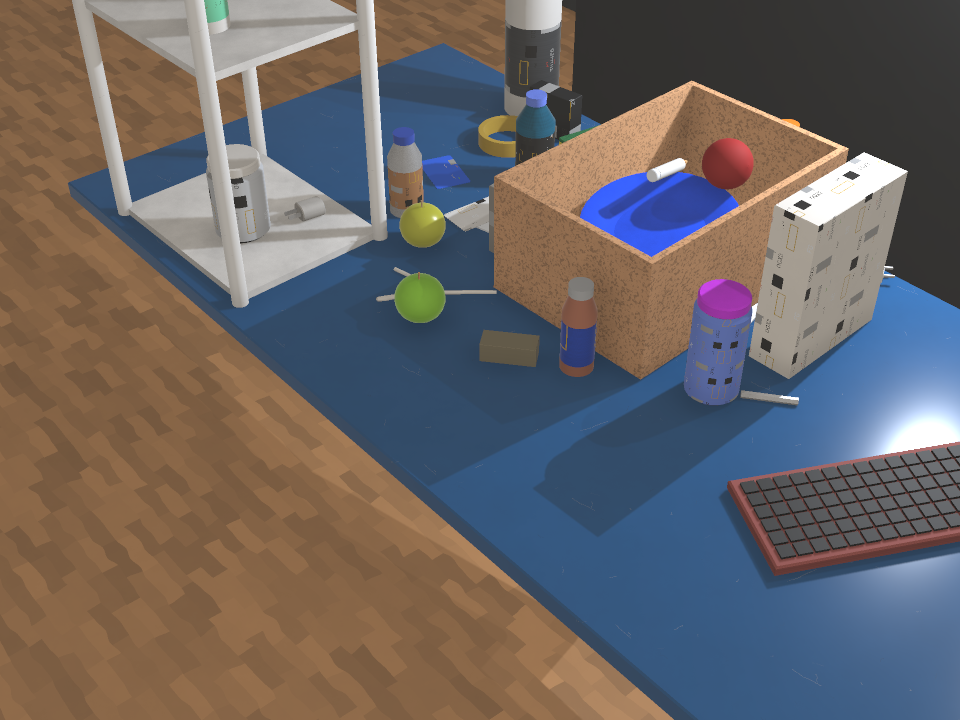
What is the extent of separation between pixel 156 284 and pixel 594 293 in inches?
71.94

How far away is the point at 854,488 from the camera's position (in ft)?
4.446

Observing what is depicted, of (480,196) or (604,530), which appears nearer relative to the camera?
(604,530)

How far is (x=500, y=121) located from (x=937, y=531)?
38.76 inches

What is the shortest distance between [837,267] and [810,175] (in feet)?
0.535

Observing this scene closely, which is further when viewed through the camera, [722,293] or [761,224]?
[761,224]

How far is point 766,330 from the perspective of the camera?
4.960 ft

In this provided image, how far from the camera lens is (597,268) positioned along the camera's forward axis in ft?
4.875

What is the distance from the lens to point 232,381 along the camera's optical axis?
2.791 metres

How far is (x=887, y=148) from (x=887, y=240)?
56.5 cm

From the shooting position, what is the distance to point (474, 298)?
1.651m

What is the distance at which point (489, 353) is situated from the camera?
5.049ft

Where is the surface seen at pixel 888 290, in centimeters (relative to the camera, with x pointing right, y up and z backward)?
(54.2, 9.2, -166.2)

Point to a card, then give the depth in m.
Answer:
[444,172], 1.899 m

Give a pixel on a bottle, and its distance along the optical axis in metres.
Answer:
(534,127), 1.801 metres

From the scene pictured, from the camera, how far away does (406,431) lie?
145.0cm

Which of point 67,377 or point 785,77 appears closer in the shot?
point 785,77

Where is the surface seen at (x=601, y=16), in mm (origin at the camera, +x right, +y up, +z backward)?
(234, 660, -2410)

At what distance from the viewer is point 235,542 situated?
241.8cm
